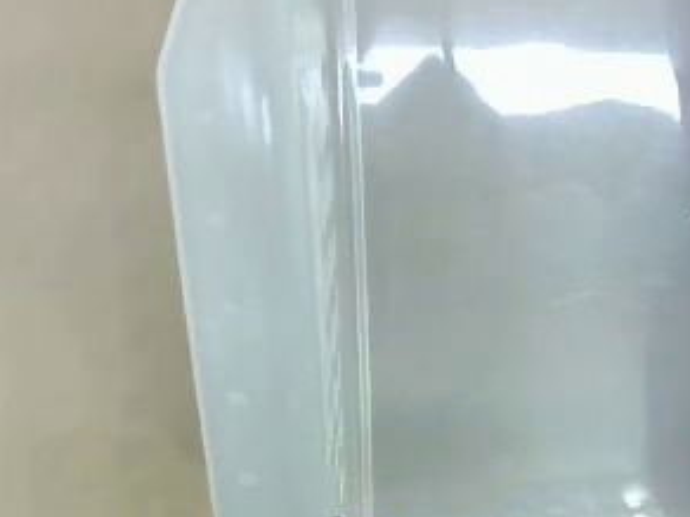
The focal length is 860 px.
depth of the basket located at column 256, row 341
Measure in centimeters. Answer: 8.6 cm
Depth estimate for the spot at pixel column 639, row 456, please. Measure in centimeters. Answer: 18.7 cm
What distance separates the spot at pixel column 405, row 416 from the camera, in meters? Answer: 0.183 m
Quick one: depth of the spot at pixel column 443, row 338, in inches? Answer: 7.1 in
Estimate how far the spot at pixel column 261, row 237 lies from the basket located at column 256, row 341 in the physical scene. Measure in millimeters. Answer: 11 mm
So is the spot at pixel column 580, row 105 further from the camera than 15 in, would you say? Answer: no
